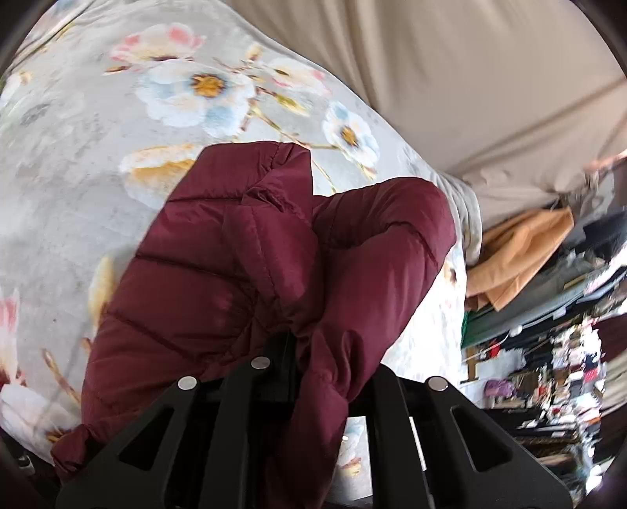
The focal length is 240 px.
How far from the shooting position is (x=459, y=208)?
2.127ft

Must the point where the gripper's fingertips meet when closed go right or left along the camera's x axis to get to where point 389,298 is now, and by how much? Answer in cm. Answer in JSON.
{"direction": "right", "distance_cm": 2.7}

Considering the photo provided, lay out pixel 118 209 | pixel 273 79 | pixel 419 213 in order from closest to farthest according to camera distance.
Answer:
1. pixel 419 213
2. pixel 118 209
3. pixel 273 79

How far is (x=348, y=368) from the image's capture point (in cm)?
7.1

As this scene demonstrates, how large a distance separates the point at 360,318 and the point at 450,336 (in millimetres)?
651

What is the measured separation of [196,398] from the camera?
61 millimetres

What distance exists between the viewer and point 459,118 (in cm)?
48.3

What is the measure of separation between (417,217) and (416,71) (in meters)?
0.56

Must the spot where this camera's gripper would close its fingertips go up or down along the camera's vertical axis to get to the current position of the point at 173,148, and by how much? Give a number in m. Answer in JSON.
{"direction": "up", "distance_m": 0.196}

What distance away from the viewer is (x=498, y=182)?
56.9 centimetres

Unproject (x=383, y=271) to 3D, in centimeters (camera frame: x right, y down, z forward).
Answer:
(2.5, 0.5, 8.4)

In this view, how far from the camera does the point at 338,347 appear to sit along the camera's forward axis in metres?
0.07

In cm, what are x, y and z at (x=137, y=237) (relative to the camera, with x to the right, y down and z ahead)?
(-20.5, -2.4, 23.0)

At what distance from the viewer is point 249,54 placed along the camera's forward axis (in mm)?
412

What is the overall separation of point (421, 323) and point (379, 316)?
20.01 inches

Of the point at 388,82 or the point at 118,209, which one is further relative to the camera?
the point at 388,82

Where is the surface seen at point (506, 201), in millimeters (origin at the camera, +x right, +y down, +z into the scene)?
(645, -187, 596)

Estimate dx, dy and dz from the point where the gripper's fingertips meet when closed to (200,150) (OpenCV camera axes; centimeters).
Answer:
(-17.0, -19.8, 18.3)

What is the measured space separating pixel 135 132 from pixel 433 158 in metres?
0.79

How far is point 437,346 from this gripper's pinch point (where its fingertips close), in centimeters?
54.3

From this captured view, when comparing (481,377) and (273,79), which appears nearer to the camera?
(273,79)

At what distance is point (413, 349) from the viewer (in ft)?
1.54

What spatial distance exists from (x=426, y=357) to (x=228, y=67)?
30.61 inches

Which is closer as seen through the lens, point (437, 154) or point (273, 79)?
point (273, 79)

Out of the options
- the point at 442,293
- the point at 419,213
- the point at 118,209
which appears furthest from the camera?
the point at 442,293

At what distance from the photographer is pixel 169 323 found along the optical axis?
156 millimetres

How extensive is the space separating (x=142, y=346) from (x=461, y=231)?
834 millimetres
